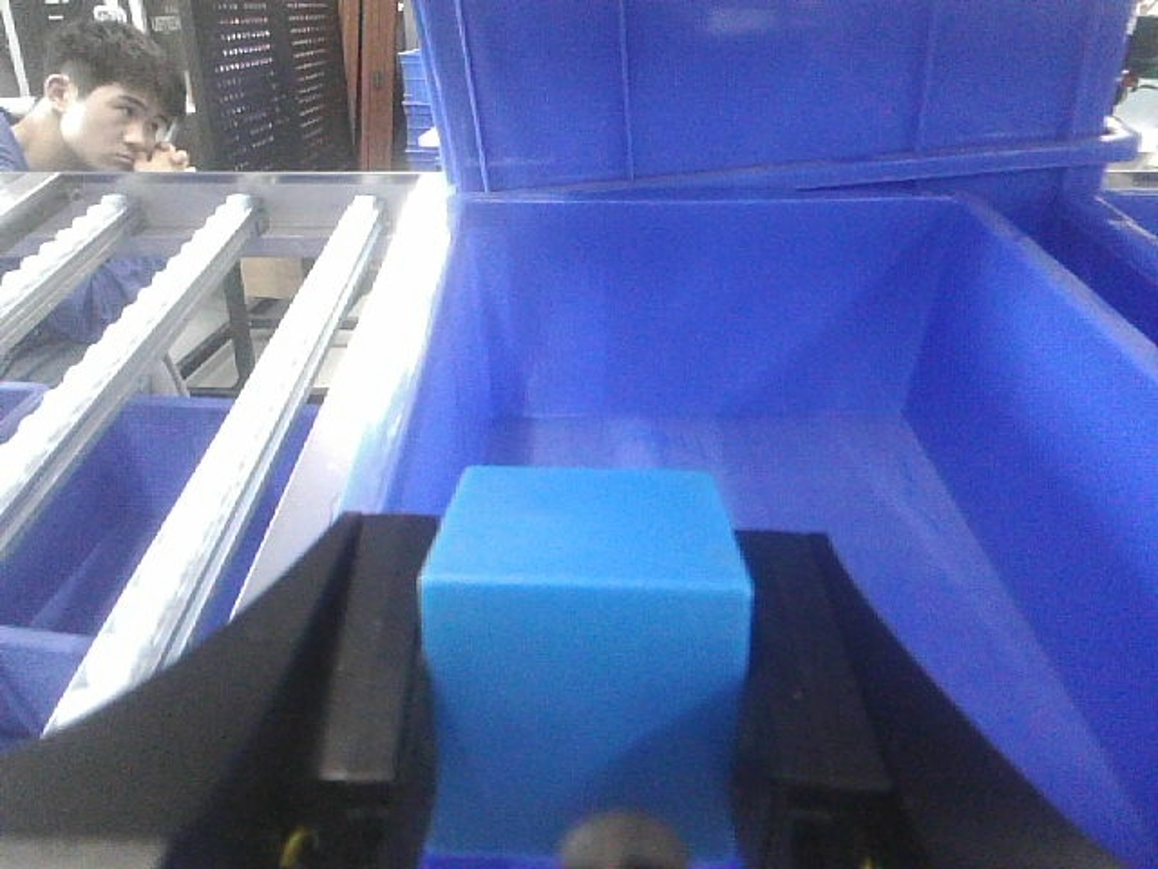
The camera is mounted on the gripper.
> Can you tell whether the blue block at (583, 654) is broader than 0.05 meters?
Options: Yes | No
No
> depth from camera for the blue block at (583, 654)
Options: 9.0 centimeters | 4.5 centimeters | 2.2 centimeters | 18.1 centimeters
9.0 centimeters
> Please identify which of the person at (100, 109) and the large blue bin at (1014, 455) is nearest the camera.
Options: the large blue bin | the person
the large blue bin
